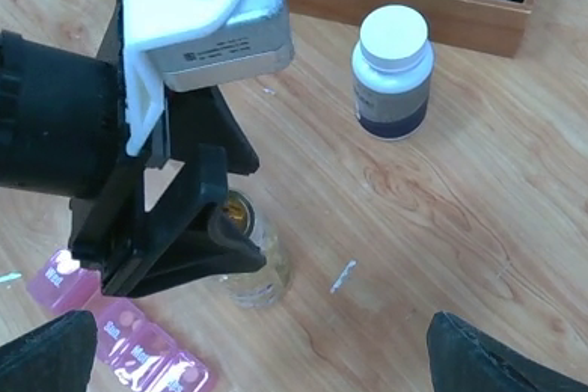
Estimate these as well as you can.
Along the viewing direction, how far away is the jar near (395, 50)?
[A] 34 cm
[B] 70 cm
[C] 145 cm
[A]

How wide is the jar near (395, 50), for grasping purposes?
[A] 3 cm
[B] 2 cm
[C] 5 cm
[C]

